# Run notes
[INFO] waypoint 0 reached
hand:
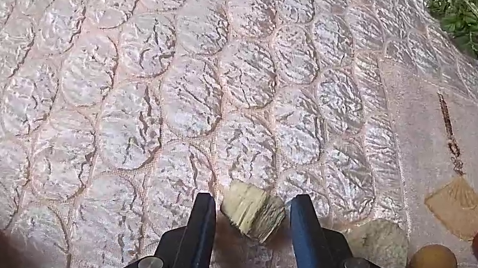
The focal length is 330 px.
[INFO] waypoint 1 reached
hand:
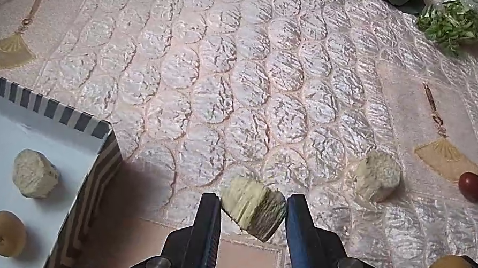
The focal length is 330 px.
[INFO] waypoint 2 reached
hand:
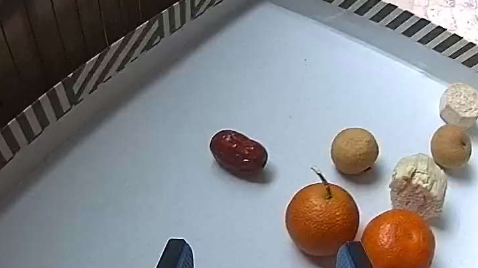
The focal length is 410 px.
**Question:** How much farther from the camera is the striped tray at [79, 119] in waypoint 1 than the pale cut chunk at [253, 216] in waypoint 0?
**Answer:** 5.1 cm

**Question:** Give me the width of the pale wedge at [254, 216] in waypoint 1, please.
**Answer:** 1.8 cm

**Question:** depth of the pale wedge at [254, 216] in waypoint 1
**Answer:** 11.4 cm

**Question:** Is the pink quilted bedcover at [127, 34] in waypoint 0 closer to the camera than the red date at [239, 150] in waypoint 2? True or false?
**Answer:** true

